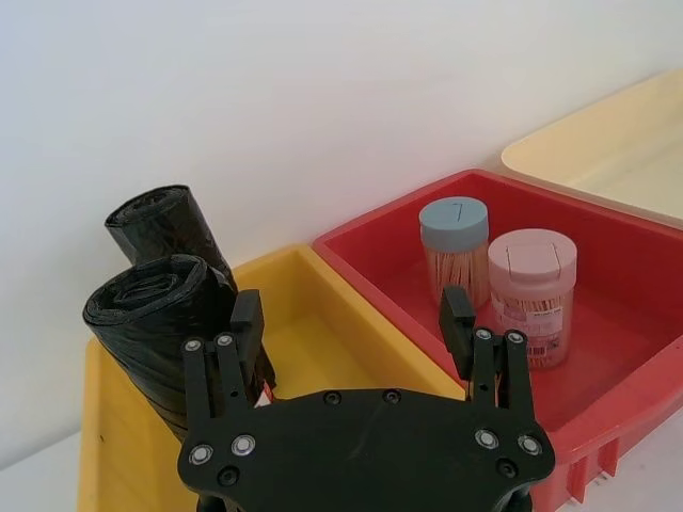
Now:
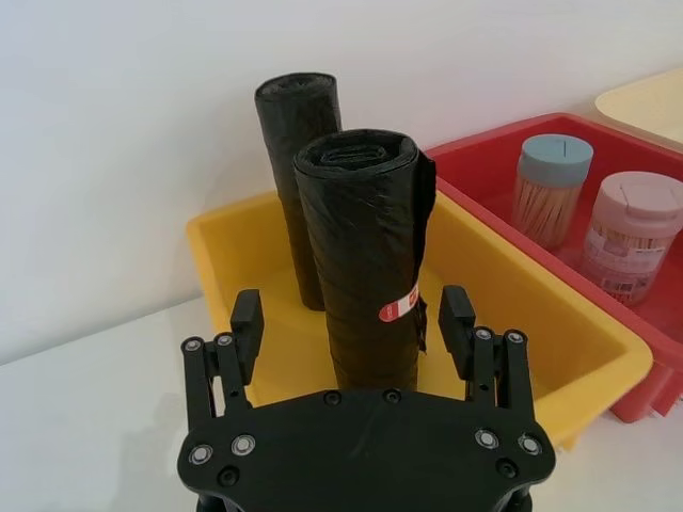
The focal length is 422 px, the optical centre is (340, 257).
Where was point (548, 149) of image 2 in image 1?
[442, 216]
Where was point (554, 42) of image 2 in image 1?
[446, 107]
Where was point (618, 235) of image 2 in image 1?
[512, 300]
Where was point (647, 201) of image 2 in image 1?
[530, 262]
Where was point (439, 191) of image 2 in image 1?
[339, 276]
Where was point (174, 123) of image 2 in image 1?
[52, 251]
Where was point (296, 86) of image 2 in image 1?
[149, 205]
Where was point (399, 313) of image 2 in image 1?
hidden
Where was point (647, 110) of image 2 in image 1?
[564, 152]
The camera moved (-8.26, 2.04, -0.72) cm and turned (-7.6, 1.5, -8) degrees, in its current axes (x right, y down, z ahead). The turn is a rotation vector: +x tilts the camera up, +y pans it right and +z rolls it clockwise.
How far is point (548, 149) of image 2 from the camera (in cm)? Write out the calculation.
In image 1: (442, 216)
Lens distortion: small
Without the rotation = (442, 216) rotated by (7.6, -1.5, 8) degrees = (441, 173)
Disparity in x = 441 − 548 = -107 px
Pixels from centre = 441 − 340 = 101 px
Depth = (focal length × move right − pixels from centre × move ahead) / disparity = (422 × (-8.26) − 101 × (-0.72)) / (-107) = (-3485.72 − (-72.72)) / (-107) = -3413 / (-107) = 31.9 cm
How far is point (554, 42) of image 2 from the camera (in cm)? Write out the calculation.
In image 1: (446, 107)
Lens distortion: small
Without the rotation = (446, 107) rotated by (7.6, -1.5, 8) degrees = (465, 59)
Disparity in x = 465 − 554 = -89 px
Pixels from centre = 465 − 340 = 125 px
Depth = (focal length × move right − pixels from centre × move ahead) / disparity = (422 × (-8.26) − 125 × (-0.72)) / (-89) = (-3485.72 − (-90)) / (-89) = -3395.72 / (-89) = 38.2 cm
